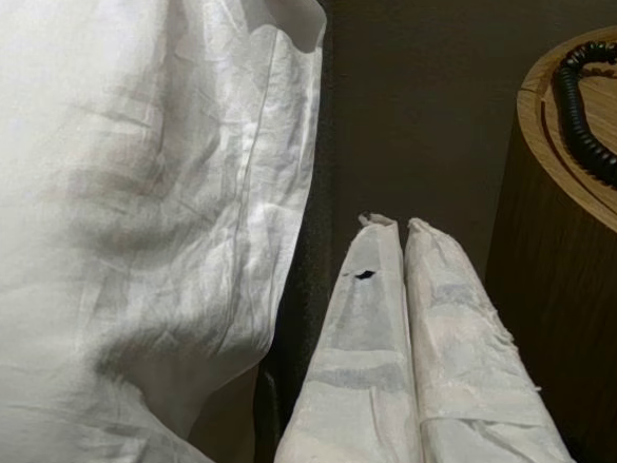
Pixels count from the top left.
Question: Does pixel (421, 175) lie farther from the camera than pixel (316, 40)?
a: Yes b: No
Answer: a

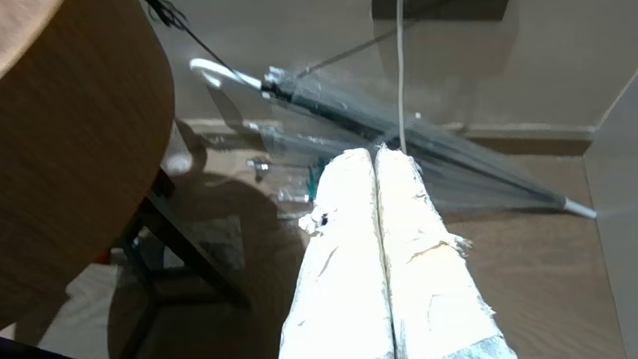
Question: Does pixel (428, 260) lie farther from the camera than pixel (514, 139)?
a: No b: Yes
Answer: a

